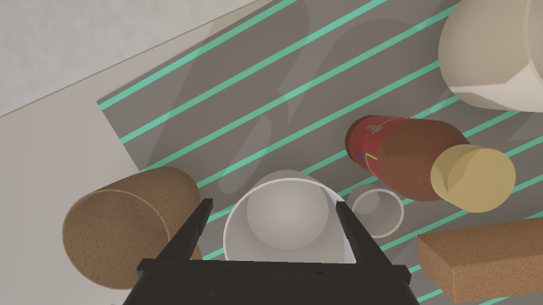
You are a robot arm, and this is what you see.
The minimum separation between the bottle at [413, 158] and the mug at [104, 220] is 0.147 meters.
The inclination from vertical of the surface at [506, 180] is 90°.
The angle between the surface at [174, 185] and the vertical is 3°.
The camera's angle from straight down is 10°.
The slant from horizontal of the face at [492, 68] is 89°.
